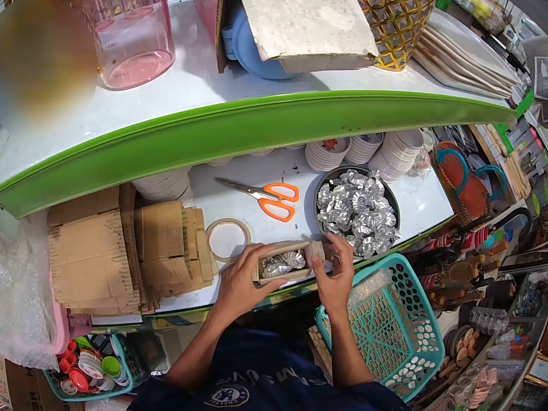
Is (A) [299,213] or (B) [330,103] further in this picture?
(A) [299,213]

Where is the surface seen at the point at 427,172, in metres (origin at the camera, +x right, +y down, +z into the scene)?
(0.459, -0.091, 0.563)

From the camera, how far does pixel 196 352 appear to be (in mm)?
327

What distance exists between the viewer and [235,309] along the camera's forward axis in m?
0.352

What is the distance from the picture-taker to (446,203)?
0.568 metres

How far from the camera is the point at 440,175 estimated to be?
0.689 metres

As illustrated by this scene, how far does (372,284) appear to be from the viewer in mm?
600

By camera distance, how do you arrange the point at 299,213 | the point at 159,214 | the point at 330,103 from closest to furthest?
the point at 330,103 < the point at 159,214 < the point at 299,213

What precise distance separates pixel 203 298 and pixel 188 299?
29 millimetres

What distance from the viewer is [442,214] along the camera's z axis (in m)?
0.556

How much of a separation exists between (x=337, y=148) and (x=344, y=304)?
0.316m

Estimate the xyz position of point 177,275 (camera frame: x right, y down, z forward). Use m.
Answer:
(-0.149, 0.110, 0.323)

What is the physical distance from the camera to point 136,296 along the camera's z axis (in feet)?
0.883

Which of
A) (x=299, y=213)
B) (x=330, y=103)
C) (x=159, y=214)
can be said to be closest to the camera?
(x=330, y=103)

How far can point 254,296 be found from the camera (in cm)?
36.3

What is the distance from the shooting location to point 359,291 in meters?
0.590

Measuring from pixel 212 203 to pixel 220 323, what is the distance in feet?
0.805

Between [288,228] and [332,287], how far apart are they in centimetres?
16.2

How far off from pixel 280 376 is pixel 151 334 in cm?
89.7

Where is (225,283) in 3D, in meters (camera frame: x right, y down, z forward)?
(-0.083, 0.137, 0.377)

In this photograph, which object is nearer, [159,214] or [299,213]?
[159,214]

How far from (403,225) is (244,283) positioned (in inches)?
16.35

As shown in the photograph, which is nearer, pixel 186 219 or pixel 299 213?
pixel 186 219
